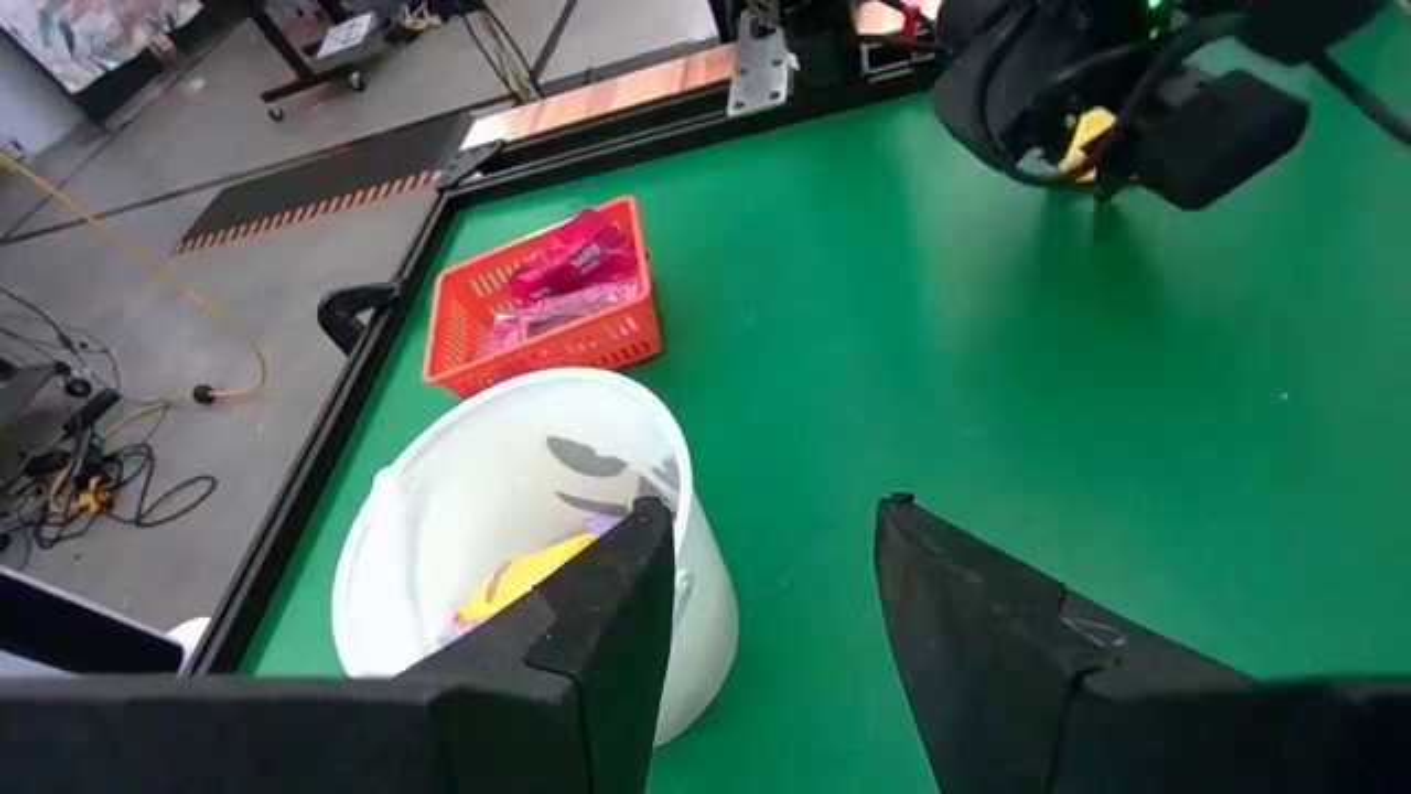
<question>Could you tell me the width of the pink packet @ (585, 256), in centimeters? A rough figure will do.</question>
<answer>The pink packet @ (585, 256) is roughly 4 centimeters across.</answer>
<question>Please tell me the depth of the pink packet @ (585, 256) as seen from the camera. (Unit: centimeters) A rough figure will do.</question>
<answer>From where the picture was taken, the pink packet @ (585, 256) is about 48 centimeters away.</answer>
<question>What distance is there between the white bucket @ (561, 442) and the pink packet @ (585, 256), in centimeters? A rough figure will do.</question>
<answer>Measured point to point, the white bucket @ (561, 442) and the pink packet @ (585, 256) are 19 centimeters apart.</answer>
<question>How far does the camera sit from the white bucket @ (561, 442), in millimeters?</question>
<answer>From the lens, the white bucket @ (561, 442) is about 333 millimeters away.</answer>
